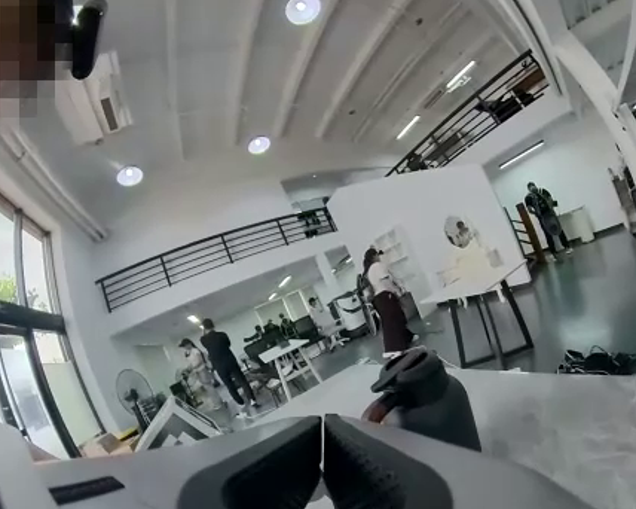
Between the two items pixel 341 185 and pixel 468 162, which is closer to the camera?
pixel 468 162

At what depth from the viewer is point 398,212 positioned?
4.455 m

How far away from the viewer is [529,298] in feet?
7.992

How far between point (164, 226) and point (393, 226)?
518.5 centimetres

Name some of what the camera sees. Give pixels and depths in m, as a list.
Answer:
- jug (427, 401): 0.228 m

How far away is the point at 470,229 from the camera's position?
3242mm

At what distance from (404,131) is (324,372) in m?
8.639

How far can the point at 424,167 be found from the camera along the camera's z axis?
5672 millimetres

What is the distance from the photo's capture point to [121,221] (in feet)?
14.769

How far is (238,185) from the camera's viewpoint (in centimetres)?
585.8

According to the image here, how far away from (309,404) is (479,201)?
145.23 inches

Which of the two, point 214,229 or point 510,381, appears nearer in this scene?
point 510,381

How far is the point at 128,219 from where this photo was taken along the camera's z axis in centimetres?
457.9

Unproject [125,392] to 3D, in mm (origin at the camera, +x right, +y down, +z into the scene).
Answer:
(-2947, 1886, 2347)

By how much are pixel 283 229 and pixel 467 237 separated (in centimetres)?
424.9

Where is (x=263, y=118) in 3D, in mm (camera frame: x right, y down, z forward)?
(-1457, -3749, 5854)

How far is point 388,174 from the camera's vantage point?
21.158 ft

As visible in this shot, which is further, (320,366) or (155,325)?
(155,325)
